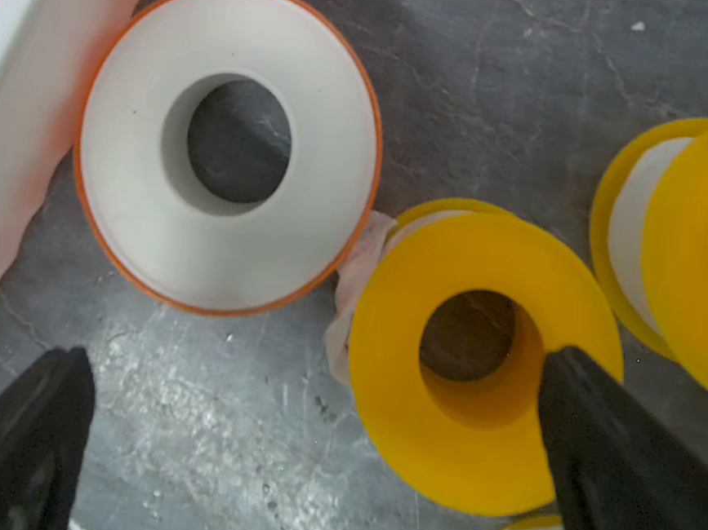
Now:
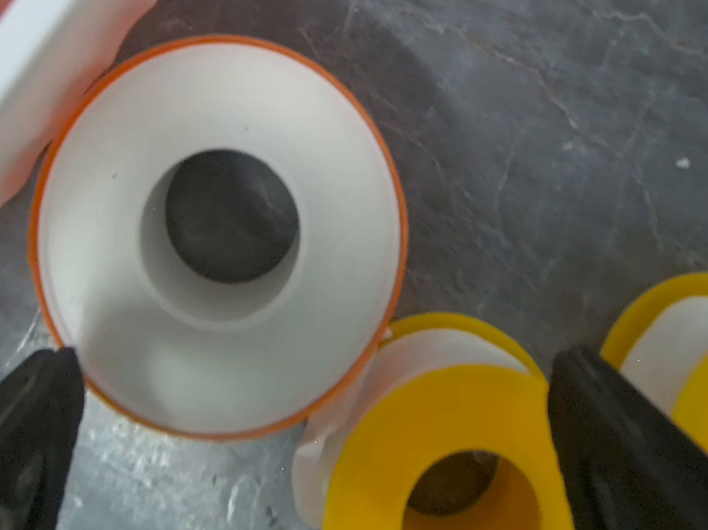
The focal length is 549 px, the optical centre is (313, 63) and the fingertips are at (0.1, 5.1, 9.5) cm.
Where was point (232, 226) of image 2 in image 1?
[248, 158]
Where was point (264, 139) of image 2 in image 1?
[248, 59]
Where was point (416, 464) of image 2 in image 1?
[425, 309]
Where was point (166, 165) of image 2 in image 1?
[174, 96]
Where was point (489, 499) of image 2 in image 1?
[508, 359]
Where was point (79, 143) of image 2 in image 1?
[102, 93]
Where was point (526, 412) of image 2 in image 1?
[510, 247]
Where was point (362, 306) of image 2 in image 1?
[352, 180]
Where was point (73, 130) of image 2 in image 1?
[96, 84]
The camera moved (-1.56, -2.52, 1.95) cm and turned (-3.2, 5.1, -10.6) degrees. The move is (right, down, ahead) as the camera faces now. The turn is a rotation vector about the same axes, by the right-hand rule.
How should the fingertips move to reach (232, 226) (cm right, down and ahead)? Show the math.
Match in image 1: (248, 158)
Lens distortion: small
With the camera's turn undone = (248, 158) rotated by (3.2, -5.1, 10.6) degrees = (185, 110)
Parallax in y = 110 - 226 = -116 px
Pixels from centre = 110 - 63 = 47 px
Depth = (focal length * move down - pixels from centre * move ahead) / parallax = (549 * (-2.52) - 47 * 1.95) / (-116) = (-1383.48 - 91.65) / (-116) = -1475.13 / (-116) = 12.7 cm
Right of the camera: about -1.9 cm
Down from the camera: about 3.5 cm
Offset = (right, down, depth) - fingertips = (-1.9, 3.5, 12.7) - (0.1, 5.1, 9.5) = (-2.0, -1.6, 3.2) cm
Between the fingers? no
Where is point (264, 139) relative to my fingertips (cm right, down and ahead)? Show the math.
Match in image 1: (248, 59)
Lens distortion: small
With the camera's turn undone = (248, 59) rotated by (3.2, -5.1, 10.6) degrees = (203, 11)
Parallax in y = 11 - 139 = -128 px
Pixels from centre = 11 - 63 = -52 px
Depth = (focal length * move down - pixels from centre * move ahead) / parallax = (549 * (-2.52) - (-52) * 1.95) / (-128) = (-1383.48 - (-101.4)) / (-128) = -1282.08 / (-128) = 10.0 cm
Right of the camera = (x - centre x) * depth / focal length = (264 - 313) * 10.0 / 549 = -0.9 cm
Down from the camera = (y - centre y) * depth / focal length = (139 - 63) * 10.0 / 549 = 1.4 cm
Offset = (right, down, depth) - fingertips = (-0.9, 1.4, 10.0) - (0.1, 5.1, 9.5) = (-1.0, -3.7, 0.5) cm
Between the fingers? no
